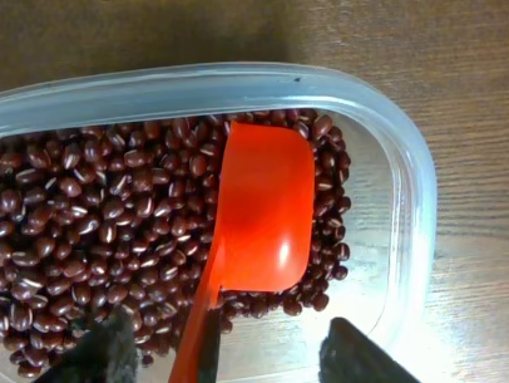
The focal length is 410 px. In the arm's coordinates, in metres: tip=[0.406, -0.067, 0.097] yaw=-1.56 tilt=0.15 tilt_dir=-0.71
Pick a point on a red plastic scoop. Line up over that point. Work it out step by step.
Red plastic scoop: pixel (263, 225)
Spot straight below the gripper: (218, 236)
Gap right in the image ≈ 0.010 m
Gap up in the image ≈ 0.018 m
Image right, in the arm's axes = (cos(yaw), sin(yaw)) = (cos(-1.56), sin(-1.56)) = (0.011, -1.000)
Image up, in the arm's axes = (-sin(yaw), cos(yaw)) = (1.000, 0.011)
Move = gap right × image right + gap up × image up = 0.010 × (0.011, -1.000) + 0.018 × (1.000, 0.011) = (0.018, -0.010) m
Target = tip + move = (0.406, -0.067) + (0.018, -0.010) = (0.424, -0.077) m
Length of the move = √(0.018² + (-0.010)²) = 0.021 m
Lined up to begin with (within 0.02 m)? 0.021 ≥ 0.02, so no
